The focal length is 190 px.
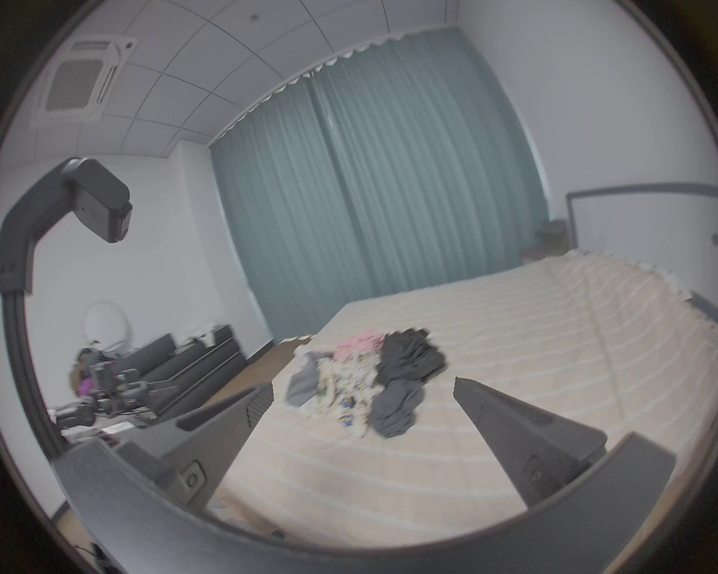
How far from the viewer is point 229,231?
2152 mm

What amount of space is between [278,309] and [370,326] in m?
1.602

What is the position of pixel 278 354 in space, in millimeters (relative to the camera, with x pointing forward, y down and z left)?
(2164, 818, 981)

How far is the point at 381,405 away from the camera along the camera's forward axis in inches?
18.16

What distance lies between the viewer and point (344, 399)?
551 millimetres

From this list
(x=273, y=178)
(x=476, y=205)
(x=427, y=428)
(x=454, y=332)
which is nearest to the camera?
(x=427, y=428)

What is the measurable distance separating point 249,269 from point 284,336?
0.976 meters

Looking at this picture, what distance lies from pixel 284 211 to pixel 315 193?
0.409 m

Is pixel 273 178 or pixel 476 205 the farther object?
pixel 273 178

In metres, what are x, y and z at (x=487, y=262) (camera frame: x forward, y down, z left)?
(1.520, -0.215, -1.138)

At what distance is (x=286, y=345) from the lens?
92.86 inches

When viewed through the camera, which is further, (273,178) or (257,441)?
(273,178)

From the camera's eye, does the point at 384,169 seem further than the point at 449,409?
Yes

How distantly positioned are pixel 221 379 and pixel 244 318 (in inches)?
30.13

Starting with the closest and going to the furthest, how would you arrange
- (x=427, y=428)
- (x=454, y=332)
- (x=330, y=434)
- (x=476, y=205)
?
(x=427, y=428), (x=330, y=434), (x=454, y=332), (x=476, y=205)

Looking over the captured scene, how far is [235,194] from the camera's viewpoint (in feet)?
6.511

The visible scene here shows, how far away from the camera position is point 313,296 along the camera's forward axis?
83.48 inches

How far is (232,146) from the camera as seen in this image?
180.7 cm

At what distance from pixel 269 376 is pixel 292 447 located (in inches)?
59.23

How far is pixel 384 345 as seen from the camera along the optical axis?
2.230ft

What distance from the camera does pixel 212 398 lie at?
146.3 centimetres

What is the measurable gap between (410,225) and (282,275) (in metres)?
1.478

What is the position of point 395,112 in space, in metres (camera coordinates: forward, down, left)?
(1.328, -1.536, -0.323)
